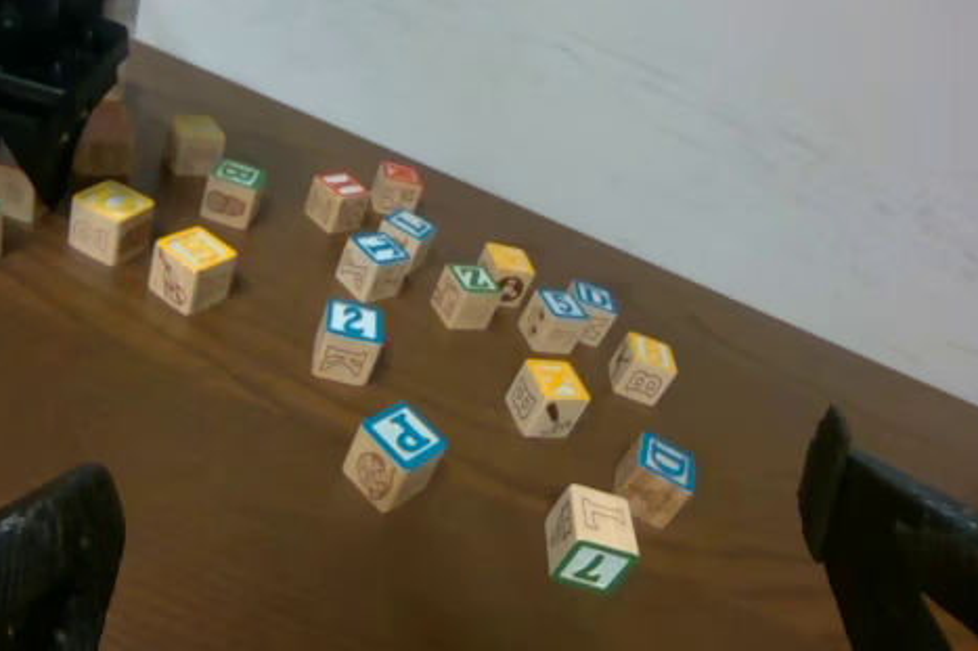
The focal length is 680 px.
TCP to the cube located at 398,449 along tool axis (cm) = 15.9
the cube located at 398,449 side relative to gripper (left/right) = left
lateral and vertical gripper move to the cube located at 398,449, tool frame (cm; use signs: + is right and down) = [-2.5, 11.7]
